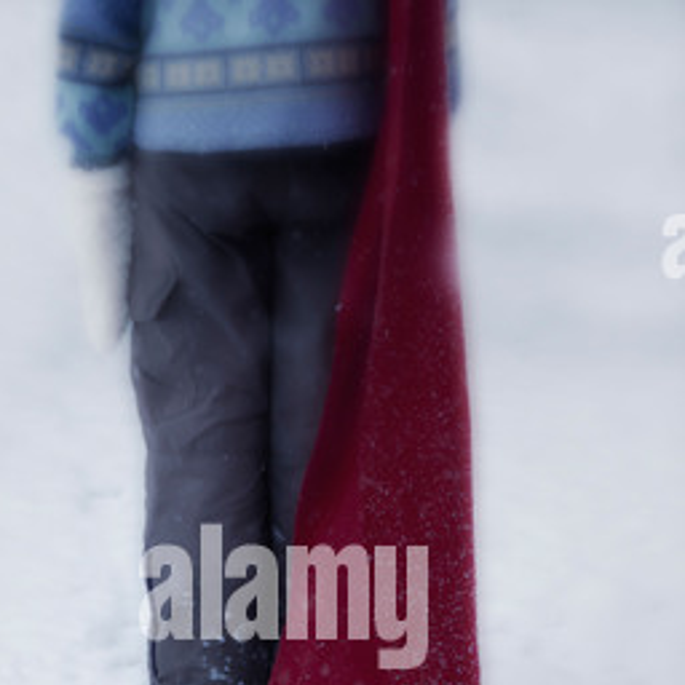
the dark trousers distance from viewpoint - 7 ft.
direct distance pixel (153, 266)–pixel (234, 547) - 1 ft.
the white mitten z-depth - 7 ft.
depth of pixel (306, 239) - 7 ft.
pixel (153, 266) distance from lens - 7 ft.
